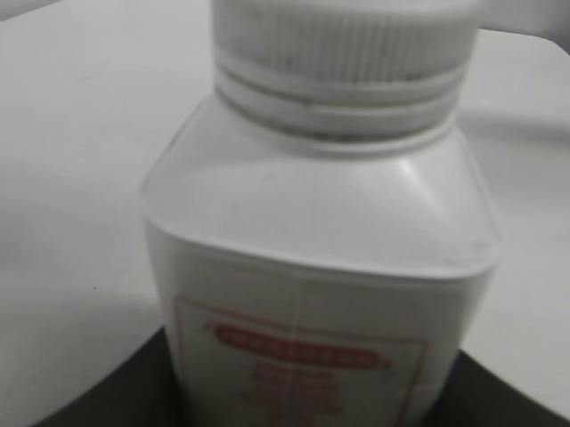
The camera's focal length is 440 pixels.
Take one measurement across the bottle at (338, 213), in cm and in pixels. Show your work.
Actual span ≈ 17.2 cm
Edges: (144, 213), (492, 213)
Apparent span = 492 − 144 = 348 px
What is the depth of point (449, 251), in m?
0.20
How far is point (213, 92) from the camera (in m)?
0.32
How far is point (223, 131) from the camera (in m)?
0.27
